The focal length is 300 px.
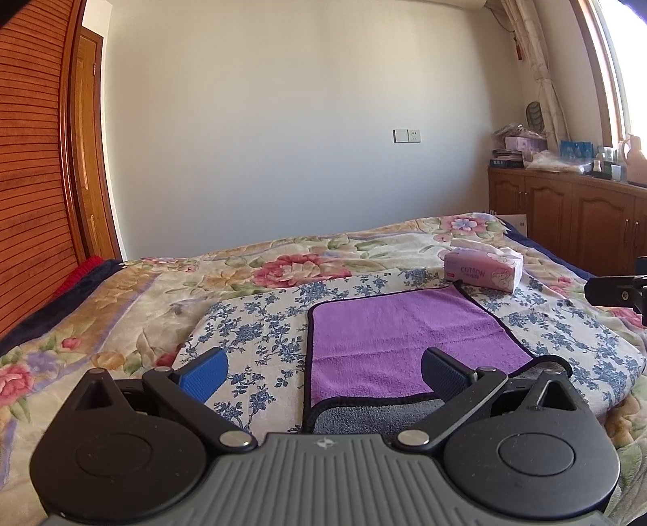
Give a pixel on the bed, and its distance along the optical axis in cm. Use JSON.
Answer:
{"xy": [121, 308], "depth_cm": 59.9}

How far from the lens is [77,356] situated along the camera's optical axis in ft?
1.385

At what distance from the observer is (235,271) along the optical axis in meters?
0.863

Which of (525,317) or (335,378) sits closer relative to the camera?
(335,378)

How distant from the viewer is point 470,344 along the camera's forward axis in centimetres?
36.9

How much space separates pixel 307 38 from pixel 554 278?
178.8 centimetres

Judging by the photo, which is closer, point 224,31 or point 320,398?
point 320,398

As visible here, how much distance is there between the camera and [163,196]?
1650 mm

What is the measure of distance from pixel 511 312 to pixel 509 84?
206.5 cm

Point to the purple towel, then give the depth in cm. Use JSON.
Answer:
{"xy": [409, 344], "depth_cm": 39.2}

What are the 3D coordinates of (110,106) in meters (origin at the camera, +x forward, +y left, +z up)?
(1.363, 1.449, 1.161)

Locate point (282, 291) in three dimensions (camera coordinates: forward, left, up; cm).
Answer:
(64.1, 9.6, -2.4)

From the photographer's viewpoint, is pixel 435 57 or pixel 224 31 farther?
pixel 435 57

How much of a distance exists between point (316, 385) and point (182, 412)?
0.280 metres

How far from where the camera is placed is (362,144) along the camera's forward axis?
5.449 ft

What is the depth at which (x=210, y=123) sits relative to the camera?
152.7 cm

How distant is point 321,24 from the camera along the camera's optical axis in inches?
52.91

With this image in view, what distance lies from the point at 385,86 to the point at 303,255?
1329 mm

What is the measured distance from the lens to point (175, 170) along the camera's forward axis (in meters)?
1.602
